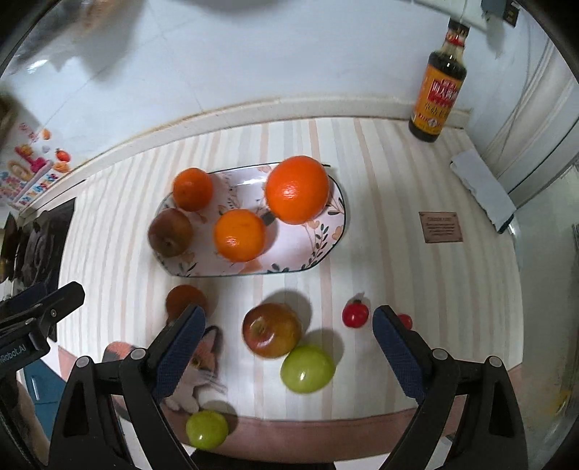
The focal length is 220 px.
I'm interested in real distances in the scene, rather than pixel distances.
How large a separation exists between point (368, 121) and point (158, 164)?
41.5cm

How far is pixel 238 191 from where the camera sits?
0.315 m

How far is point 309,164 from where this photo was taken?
23.8 centimetres

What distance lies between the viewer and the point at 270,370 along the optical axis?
243 millimetres

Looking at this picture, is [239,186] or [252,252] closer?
[252,252]

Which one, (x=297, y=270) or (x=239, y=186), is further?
(x=239, y=186)

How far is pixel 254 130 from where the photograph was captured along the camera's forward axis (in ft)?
1.200

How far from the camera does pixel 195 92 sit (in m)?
0.297

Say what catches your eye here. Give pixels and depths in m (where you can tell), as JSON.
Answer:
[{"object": "red apple", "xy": [271, 329], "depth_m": 0.207}, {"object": "floral oval plate", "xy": [327, 213]}, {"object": "white box", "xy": [481, 188]}, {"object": "soy sauce bottle", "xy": [439, 85], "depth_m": 0.205}, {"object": "brown fruit", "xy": [170, 232], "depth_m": 0.249}]

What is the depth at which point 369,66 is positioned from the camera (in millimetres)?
254

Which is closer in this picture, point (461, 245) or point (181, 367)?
point (181, 367)

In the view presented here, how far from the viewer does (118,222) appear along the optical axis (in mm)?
345

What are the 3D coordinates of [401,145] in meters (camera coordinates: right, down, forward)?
(0.195, -0.173, 0.324)

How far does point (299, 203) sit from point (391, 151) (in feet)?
0.696

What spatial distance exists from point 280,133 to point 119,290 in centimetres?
39.1

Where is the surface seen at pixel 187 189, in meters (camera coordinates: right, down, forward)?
(-0.134, -0.075, 0.271)

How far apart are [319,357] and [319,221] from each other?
0.166m

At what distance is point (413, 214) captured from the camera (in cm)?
28.4
